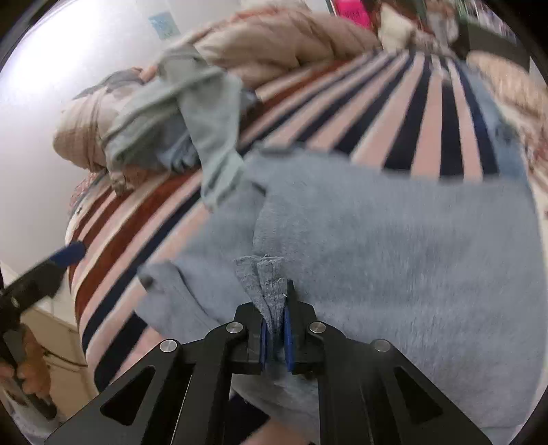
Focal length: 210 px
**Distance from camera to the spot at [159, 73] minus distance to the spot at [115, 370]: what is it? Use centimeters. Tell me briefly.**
Roughly 13.2 cm.

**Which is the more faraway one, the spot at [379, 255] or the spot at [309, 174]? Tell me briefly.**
Farther: the spot at [309, 174]

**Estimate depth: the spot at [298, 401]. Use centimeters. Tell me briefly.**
Approximately 8.3 cm.

